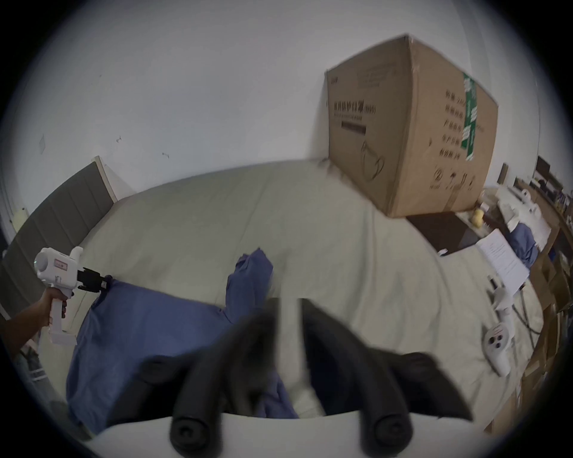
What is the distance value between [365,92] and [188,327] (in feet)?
2.409

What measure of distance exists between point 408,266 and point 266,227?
0.336 metres

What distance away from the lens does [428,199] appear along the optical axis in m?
0.383

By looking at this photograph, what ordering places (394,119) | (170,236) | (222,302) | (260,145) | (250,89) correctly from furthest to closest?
1. (260,145)
2. (250,89)
3. (170,236)
4. (394,119)
5. (222,302)

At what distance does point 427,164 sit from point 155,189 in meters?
1.221

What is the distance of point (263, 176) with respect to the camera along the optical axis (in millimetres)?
691

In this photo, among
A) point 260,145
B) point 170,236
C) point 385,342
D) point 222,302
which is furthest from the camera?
point 260,145

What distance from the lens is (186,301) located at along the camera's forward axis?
25.9 centimetres

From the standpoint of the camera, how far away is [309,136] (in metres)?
0.822

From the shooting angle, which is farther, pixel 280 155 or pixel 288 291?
pixel 280 155

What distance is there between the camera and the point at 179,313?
0.239 metres

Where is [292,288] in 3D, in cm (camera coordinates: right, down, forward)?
(1.1, 10.1, 28.0)

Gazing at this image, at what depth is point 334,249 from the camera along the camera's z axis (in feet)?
1.128

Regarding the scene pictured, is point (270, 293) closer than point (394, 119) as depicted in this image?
Yes

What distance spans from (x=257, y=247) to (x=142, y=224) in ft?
1.640

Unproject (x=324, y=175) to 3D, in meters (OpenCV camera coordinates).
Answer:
(0.159, -0.222, 0.664)

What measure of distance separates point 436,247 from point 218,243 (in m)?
0.538

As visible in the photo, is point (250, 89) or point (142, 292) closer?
point (142, 292)

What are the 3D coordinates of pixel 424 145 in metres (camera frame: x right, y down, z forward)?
(0.331, -0.201, 0.283)

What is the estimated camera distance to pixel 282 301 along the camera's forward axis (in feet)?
0.860

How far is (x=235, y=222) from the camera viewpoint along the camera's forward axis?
0.444 meters

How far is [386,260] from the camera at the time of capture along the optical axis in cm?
30.5

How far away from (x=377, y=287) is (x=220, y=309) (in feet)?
0.894
